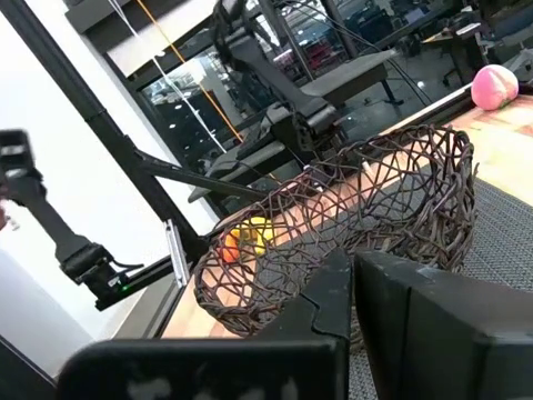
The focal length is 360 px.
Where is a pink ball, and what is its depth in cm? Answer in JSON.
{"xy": [494, 85], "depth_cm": 63.9}
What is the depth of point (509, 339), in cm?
3.5
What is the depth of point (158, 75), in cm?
358.7
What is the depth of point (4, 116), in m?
2.27
